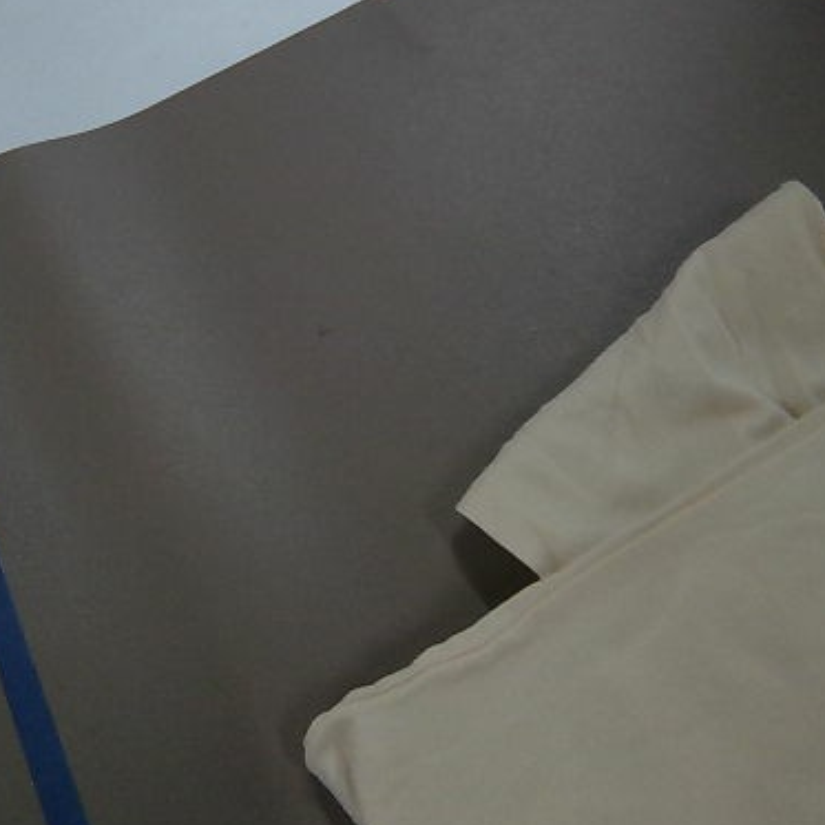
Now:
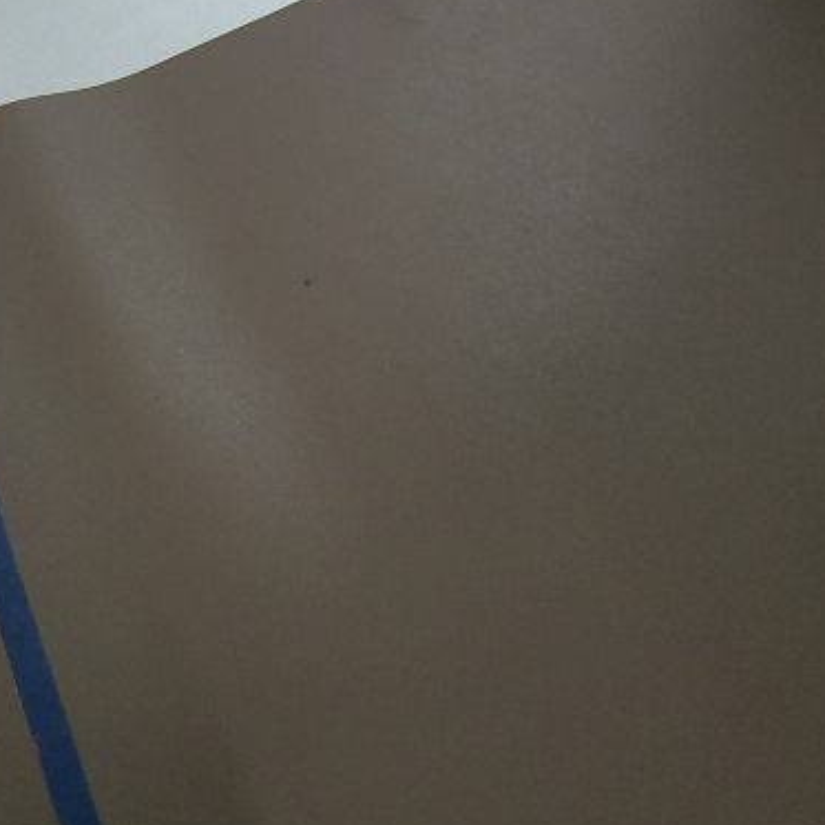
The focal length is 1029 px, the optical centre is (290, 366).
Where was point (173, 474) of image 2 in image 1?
[187, 545]
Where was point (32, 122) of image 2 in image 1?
[30, 169]
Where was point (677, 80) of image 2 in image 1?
[705, 102]
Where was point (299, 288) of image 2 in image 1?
[313, 340]
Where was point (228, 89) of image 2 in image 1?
[232, 127]
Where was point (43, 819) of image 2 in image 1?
out of view
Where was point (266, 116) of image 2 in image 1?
[272, 154]
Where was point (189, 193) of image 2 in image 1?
[194, 240]
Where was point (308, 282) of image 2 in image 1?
[322, 332]
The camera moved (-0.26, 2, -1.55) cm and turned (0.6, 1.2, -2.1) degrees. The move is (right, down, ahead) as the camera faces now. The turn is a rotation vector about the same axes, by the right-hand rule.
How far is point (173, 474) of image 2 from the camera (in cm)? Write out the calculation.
In image 1: (187, 545)
Lens distortion: small
With the camera's turn undone = (187, 545) rotated by (-0.6, -1.2, 2.1) degrees = (158, 552)
Parallax in y = 552 − 474 = 78 px
Pixels from centre = 552 − 366 = 186 px
Depth = (focal length × move down − pixels from centre × move ahead) / parallax = (1029 × 2 − 186 × (-1.55)) / 78 = (2058 − (-288.3)) / 78 = 2346.3 / 78 = 30.1 cm
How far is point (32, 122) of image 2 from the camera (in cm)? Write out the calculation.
In image 1: (30, 169)
Lens distortion: small
With the camera's turn undone = (30, 169) rotated by (-0.6, -1.2, 2.1) degrees = (15, 169)
Parallax in y = 169 − 122 = 47 px
Pixels from centre = 169 − 366 = -197 px
Depth = (focal length × move down − pixels from centre × move ahead) / parallax = (1029 × 2 − (-197) × (-1.55)) / 47 = (2058 − 305.35) / 47 = 1752.65 / 47 = 37.3 cm
